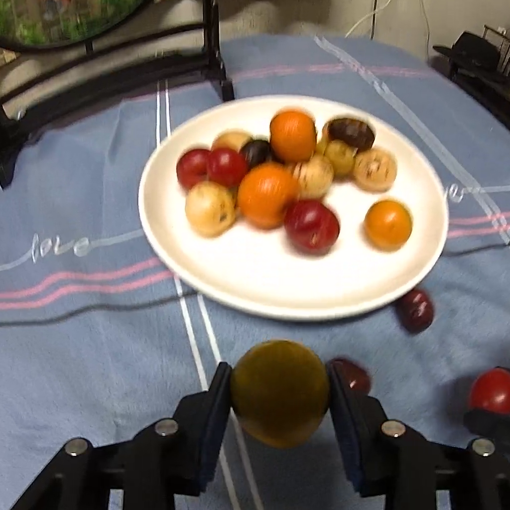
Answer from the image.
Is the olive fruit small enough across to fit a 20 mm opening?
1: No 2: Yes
1
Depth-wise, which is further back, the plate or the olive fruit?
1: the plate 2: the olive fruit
1
